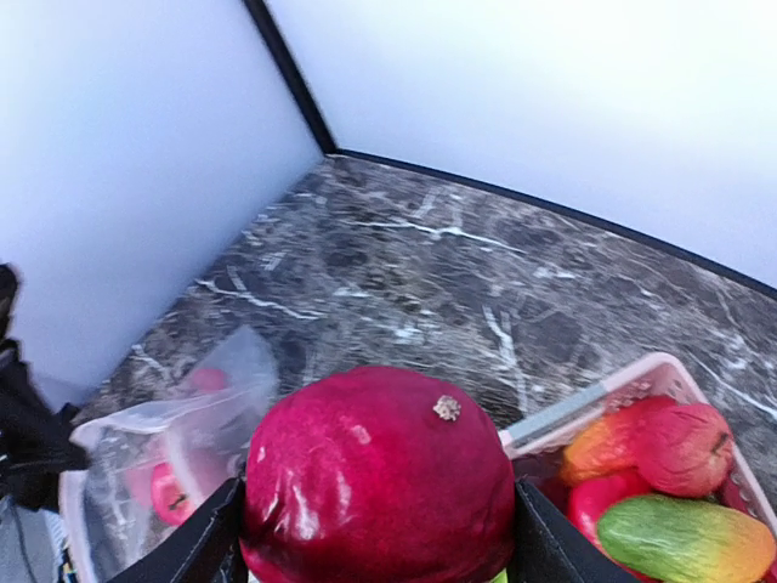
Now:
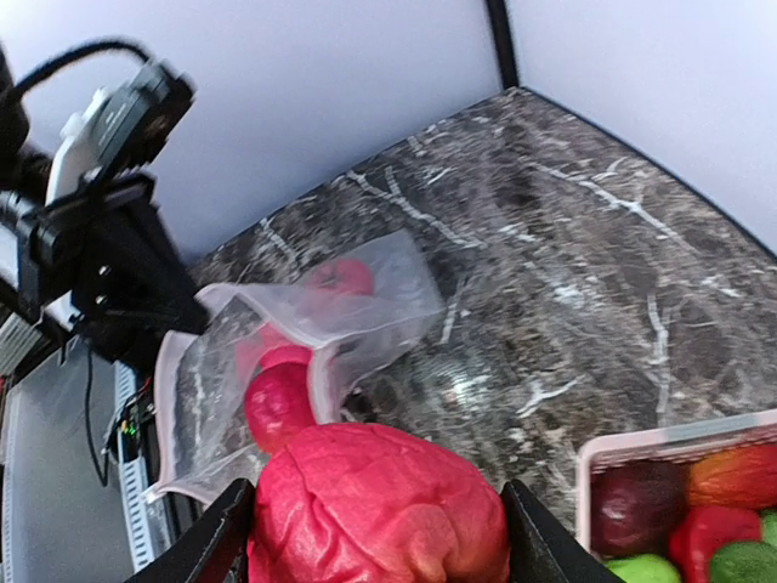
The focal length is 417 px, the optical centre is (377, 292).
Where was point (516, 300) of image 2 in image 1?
[361, 355]
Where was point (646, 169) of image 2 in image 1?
[461, 192]
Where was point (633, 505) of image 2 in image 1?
hidden
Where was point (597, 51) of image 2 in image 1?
[390, 98]
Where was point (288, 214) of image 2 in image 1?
[156, 334]
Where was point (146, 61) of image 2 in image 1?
out of view
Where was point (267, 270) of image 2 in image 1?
[148, 391]
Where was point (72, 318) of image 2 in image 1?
out of view
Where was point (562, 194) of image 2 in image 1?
[387, 242]
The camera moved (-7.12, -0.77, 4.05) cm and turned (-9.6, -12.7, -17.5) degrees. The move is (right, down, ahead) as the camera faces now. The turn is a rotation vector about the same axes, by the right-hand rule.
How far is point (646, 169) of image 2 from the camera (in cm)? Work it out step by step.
Match in image 1: (461, 192)
Lens distortion: too large to triangulate
Depth by eye ≈ 46.5 cm
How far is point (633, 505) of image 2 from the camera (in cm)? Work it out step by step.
Match in image 1: hidden, so can't triangulate
Depth by eye ≈ 21.8 cm
